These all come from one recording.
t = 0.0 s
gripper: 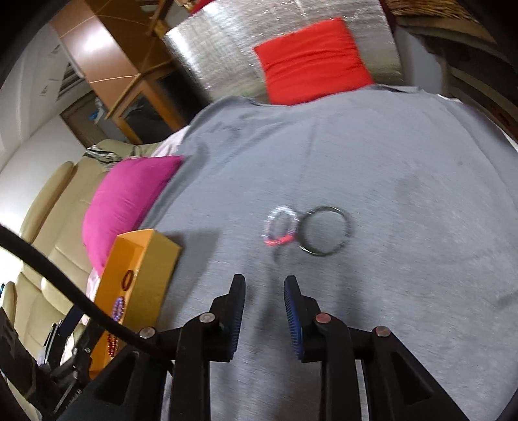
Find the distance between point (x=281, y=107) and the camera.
56.6cm

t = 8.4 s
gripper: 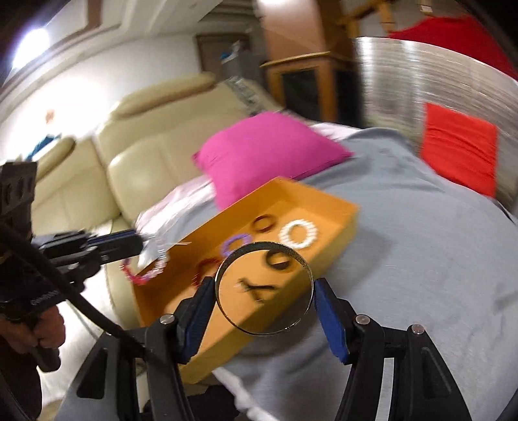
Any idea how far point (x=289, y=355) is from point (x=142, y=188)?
65.6cm

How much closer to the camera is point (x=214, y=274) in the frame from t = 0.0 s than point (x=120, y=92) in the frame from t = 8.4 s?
205.5cm

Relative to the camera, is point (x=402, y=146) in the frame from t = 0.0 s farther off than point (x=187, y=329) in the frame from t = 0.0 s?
Yes

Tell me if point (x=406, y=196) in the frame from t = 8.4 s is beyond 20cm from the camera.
Yes

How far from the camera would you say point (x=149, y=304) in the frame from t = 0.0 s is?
25.2cm

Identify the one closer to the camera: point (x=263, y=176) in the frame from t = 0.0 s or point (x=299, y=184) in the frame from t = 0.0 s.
Point (x=299, y=184) in the frame from t = 0.0 s

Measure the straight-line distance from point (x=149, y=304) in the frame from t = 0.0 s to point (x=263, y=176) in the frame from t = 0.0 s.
28.4cm

